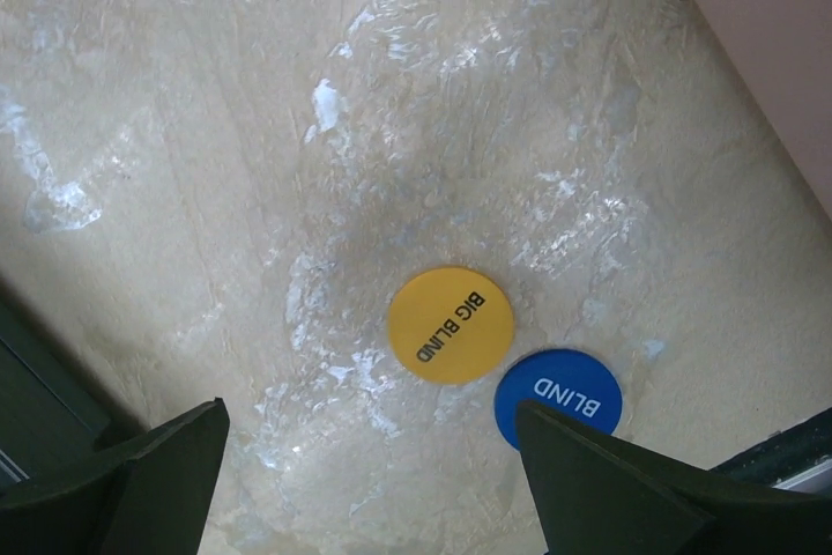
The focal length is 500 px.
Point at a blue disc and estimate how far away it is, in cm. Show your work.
Pixel: (562, 378)
Endpoints: (494, 405), (618, 386)
Apparent size = √((618 - 494)² + (405 - 386)²) = 125 px
Actual size ≈ 4.7 cm
Depth = focal length × actual size / apparent size = 500 × 4.7 / 125 = 18.8 cm
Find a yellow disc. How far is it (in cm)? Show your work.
Pixel: (450, 320)
Endpoints: (388, 325), (513, 325)
Apparent size = 513 - 388 = 125 px
Actual size ≈ 4.7 cm
Depth = focal length × actual size / apparent size = 500 × 4.7 / 125 = 18.8 cm
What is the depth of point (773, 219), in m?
0.170
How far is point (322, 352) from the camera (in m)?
0.202
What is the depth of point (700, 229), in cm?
17.3
